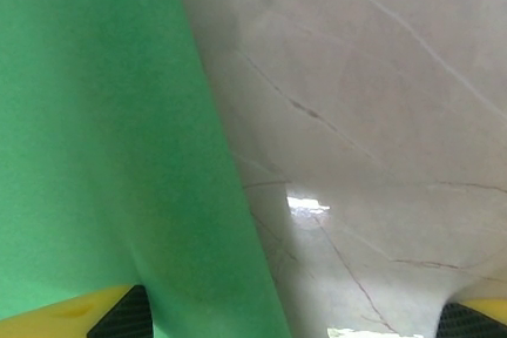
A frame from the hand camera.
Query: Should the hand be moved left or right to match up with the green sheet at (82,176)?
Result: left
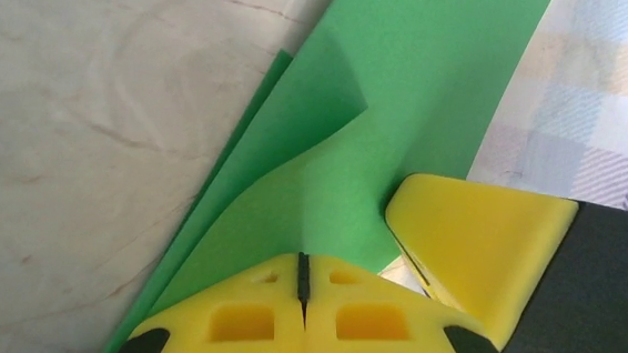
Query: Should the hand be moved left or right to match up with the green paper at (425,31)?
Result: right
